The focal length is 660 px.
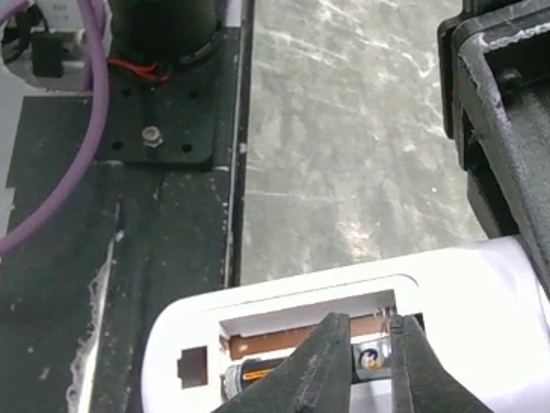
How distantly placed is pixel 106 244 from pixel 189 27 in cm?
13.9

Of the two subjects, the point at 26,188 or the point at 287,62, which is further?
the point at 287,62

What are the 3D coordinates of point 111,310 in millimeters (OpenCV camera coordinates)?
(-85, 56, 367)

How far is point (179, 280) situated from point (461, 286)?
9.79 inches

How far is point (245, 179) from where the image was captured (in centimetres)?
41.3

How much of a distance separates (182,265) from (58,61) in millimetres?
159

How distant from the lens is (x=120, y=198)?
0.400 meters

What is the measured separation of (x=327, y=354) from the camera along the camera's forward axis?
0.114 metres

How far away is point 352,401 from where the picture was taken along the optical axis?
5.68 inches

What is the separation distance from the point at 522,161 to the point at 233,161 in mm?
290

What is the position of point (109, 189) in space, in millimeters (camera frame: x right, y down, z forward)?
(-93, -9, 403)

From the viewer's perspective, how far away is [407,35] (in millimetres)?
472

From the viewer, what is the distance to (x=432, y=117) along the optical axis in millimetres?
435

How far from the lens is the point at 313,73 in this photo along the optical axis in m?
0.454

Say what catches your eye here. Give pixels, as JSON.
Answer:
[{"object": "copper-toned battery", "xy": [262, 369]}]

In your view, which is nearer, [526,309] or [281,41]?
[526,309]

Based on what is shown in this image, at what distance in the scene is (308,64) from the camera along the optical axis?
1.503 ft

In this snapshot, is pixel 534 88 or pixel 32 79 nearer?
pixel 534 88
